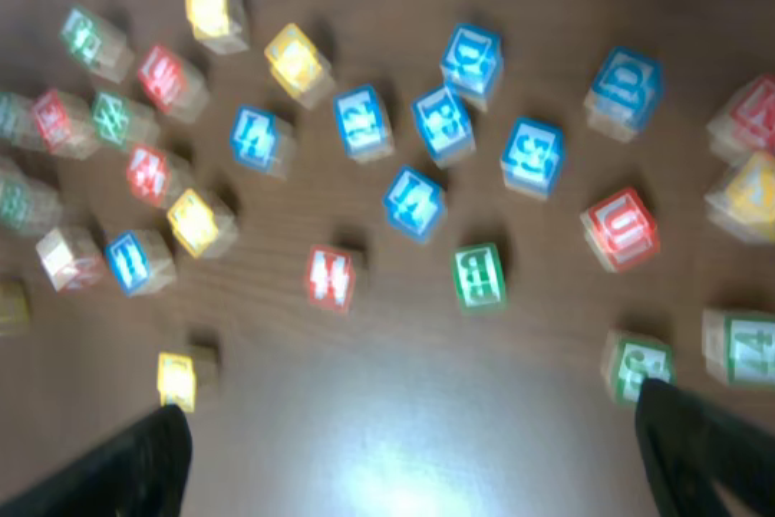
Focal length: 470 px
Operator: If a box is put right beside the blue-lettered cube seen at (626, 91) on its right-hand side in the picture, is it horizontally closer to the yellow-faced cube seen at (177, 381) than the blue-lettered cube seen at (626, 91) is?
Robot: no
Operator: Suppose a robot labels objects in order along a horizontal pass, and the blue-lettered cube seen at (626, 91) gets an earlier label than the red-lettered cube seen at (761, 122). Did it start at the right or left?
Robot: left
Operator: Suppose a hand passes sideways just in front of the lens, blocking the red-lettered cube seen at (761, 122) earlier than the yellow-faced cube seen at (177, 381). From which side, left or right, did it enter?
Robot: right
